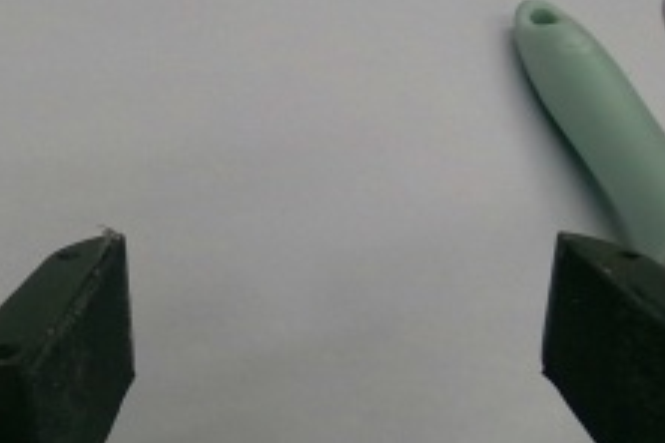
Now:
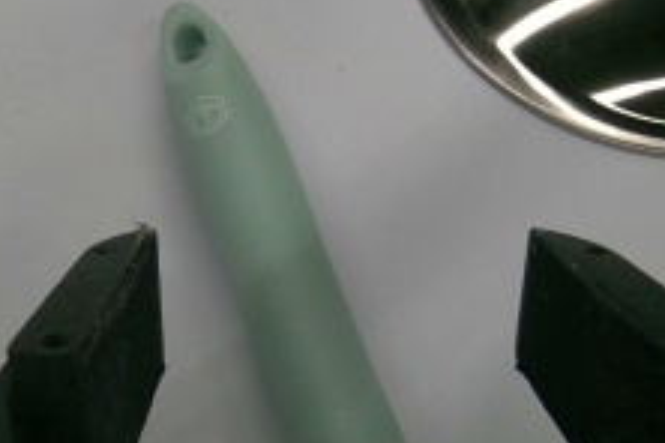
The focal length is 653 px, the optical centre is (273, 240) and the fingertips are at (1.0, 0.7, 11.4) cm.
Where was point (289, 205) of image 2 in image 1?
[635, 103]
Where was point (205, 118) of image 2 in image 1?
[567, 49]
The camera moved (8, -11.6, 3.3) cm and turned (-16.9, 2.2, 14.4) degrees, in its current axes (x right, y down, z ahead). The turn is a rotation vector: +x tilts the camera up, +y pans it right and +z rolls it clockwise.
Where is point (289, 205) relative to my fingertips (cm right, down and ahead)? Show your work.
In image 1: (635, 103)
Lens distortion: small
Corrected for the turn = (635, 103) rotated by (16.9, -2.2, -14.4) degrees = (574, -209)
Shift in y = -209 − 205 = -414 px
Pixels from centre = -209 − 240 = -449 px
Depth = (focal length × move down − pixels from centre × move ahead) ÷ shift = (653 × (-11.6) − (-449) × 3.3) ÷ (-414) = (-7574.8 − (-1481.7)) ÷ (-414) = -6093.1 ÷ (-414) = 14.7 cm
Right of the camera = (x − centre x) × depth ÷ focal length = (289 − 273) × 14.7 ÷ 653 = 0.4 cm
Down from the camera = (y − centre y) × depth ÷ focal length = (205 − 240) × 14.7 ÷ 653 = -0.8 cm
From the fingertips = (right, down, depth) − fingertips = (0.4, -0.8, 14.7) − (1.0, 0.7, 11.4) = (-0.6, -1.5, 3.3) cm
Between the fingers? no
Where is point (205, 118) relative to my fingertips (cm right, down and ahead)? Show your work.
In image 1: (567, 49)
Lens distortion: small
Corrected for the turn = (567, 49) rotated by (16.9, -2.2, -14.4) degrees = (492, -260)
Shift in y = -260 − 118 = -378 px
Pixels from centre = -260 − 240 = -500 px
Depth = (focal length × move down − pixels from centre × move ahead) ÷ shift = (653 × (-11.6) − (-500) × 3.3) ÷ (-378) = (-7574.8 − (-1650)) ÷ (-378) = -5924.8 ÷ (-378) = 15.7 cm
Right of the camera = (x − centre x) × depth ÷ focal length = (205 − 273) × 15.7 ÷ 653 = -1.6 cm
Down from the camera = (y − centre y) × depth ÷ focal length = (118 − 240) × 15.7 ÷ 653 = -2.9 cm
From the fingertips = (right, down, depth) − fingertips = (-1.6, -2.9, 15.7) − (1.0, 0.7, 11.4) = (-2.6, -3.6, 4.3) cm
Between the fingers? no
